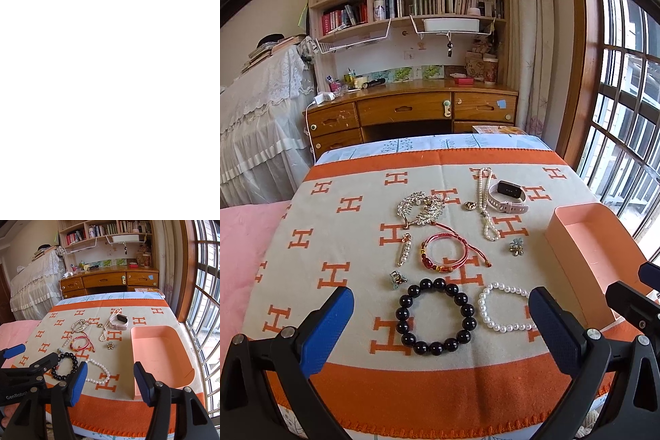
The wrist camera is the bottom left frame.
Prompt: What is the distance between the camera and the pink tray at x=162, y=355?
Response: 9.4 inches

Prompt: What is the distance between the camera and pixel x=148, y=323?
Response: 13.6 inches

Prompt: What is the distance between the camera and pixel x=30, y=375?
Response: 3.2 inches

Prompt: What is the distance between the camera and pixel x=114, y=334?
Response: 12.9 inches

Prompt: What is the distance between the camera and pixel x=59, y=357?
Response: 10.7 inches

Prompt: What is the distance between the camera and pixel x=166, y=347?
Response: 10.1 inches

